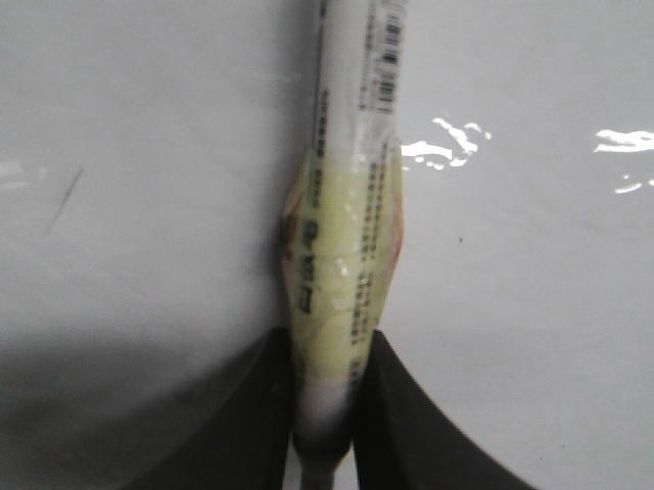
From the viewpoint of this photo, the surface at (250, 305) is 4.9 in away.
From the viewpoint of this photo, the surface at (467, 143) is 4.7 in away.
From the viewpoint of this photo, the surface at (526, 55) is 4.6 in away.
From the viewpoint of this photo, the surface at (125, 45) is 4.3 in away.
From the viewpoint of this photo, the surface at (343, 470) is 5.3 in away.
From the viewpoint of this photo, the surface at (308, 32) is 4.4 in away.
